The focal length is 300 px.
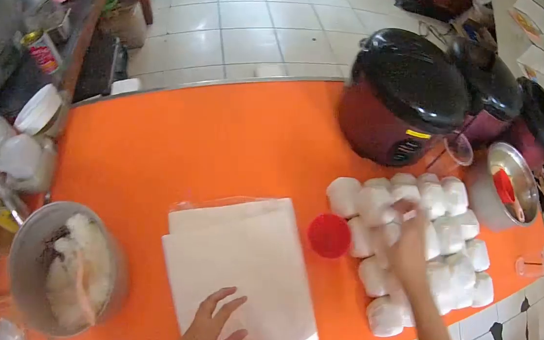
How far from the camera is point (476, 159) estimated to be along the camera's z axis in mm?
674

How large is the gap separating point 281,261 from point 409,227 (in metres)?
0.26

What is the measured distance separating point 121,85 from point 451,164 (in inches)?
35.03

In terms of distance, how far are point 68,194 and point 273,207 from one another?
0.47 meters

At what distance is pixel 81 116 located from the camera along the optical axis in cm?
60.8

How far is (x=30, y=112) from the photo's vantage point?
0.53 m

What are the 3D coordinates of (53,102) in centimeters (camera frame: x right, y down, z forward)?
(-49.4, -17.5, 54.4)

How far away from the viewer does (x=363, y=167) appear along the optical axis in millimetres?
706

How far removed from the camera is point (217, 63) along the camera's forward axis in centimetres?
190.0

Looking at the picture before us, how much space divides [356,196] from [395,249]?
0.19 m

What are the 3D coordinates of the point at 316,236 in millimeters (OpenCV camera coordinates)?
(84, 126, 555)

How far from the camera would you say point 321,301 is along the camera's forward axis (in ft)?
1.74

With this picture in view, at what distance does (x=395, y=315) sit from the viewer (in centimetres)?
50.2

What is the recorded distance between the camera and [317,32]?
79.30 inches

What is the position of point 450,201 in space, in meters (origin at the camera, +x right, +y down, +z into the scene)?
(0.399, 0.056, 0.582)

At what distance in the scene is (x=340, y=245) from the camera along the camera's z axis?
561 mm
